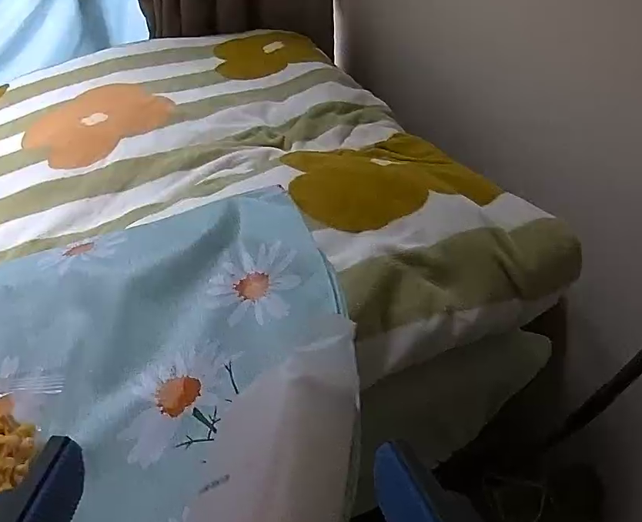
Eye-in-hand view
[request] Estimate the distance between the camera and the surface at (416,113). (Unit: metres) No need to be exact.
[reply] around 0.96 m
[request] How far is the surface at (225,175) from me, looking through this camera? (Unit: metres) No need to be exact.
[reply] around 0.63 m
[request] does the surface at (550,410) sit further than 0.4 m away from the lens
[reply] yes
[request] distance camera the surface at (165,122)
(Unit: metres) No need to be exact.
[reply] around 0.76 m
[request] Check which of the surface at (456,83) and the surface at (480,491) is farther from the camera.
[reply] the surface at (456,83)
